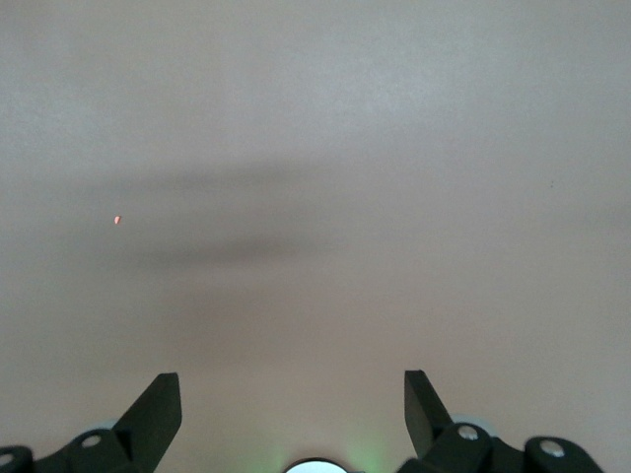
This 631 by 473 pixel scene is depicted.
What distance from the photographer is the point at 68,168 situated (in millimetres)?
554

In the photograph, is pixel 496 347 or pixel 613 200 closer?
pixel 613 200

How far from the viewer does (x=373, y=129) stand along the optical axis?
538 millimetres

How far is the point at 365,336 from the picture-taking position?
63.3cm

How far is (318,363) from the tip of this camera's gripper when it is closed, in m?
0.507

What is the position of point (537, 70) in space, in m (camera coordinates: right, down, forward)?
(0.300, -0.229, 0.515)

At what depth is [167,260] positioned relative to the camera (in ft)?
1.950

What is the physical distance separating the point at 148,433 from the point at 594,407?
81.3 cm

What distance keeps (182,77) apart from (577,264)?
653 mm

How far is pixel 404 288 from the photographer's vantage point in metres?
0.608

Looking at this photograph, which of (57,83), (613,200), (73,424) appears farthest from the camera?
(73,424)

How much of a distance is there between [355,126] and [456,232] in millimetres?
222

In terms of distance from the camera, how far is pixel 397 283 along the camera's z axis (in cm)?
60.6

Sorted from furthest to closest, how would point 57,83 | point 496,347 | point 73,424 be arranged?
point 73,424 → point 496,347 → point 57,83

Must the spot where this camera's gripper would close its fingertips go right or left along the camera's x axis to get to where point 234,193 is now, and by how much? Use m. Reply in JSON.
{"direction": "left", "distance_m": 0.113}

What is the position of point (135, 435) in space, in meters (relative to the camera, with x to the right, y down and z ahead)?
(-0.055, 0.060, 0.114)

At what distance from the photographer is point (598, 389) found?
0.663 m

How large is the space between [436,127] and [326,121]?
155 mm

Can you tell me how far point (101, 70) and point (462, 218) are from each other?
55.5 cm

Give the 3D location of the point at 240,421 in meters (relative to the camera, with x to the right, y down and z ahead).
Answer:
(-0.140, 0.330, 0.683)

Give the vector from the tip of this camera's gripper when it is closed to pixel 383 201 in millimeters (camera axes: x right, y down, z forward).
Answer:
(107, -114, 404)

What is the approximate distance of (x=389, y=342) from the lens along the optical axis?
2.087 feet

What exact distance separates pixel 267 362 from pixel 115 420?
1.001ft

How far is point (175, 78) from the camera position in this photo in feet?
1.702

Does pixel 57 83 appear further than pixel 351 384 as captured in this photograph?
No

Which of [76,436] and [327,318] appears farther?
[76,436]

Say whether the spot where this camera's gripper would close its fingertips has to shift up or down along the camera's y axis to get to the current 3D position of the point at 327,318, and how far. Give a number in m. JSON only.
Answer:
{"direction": "down", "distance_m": 0.072}
